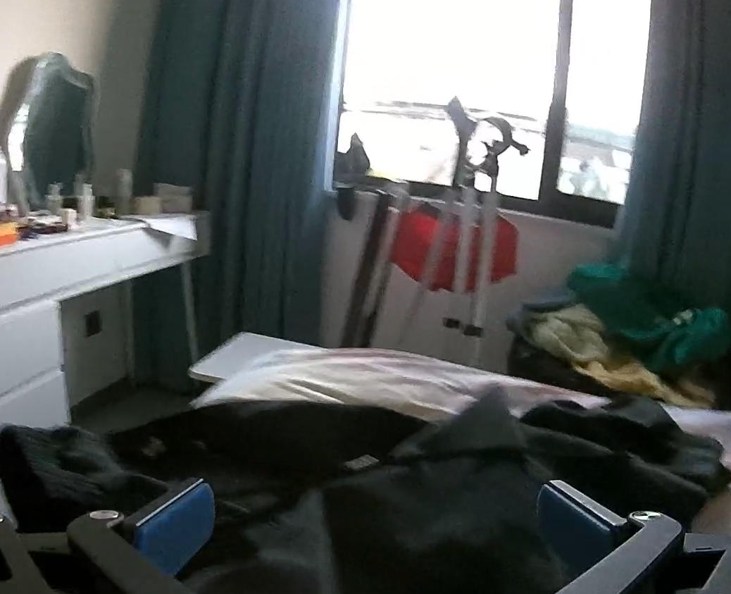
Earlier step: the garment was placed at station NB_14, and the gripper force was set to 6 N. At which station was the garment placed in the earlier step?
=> The garment was placed at station NB_14.
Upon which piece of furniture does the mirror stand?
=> The mirror stands on the dressing table.
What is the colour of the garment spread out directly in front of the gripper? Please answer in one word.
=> Black
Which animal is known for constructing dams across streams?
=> The beaver is known for constructing dams across streams.
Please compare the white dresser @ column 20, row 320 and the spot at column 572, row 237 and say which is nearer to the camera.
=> The white dresser @ column 20, row 320.
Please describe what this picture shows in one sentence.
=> The picture shows a bedroom seen from a gripper's viewpoint, with clothing laid out on a bed, a dressing table to the left and a curtained window in the background.
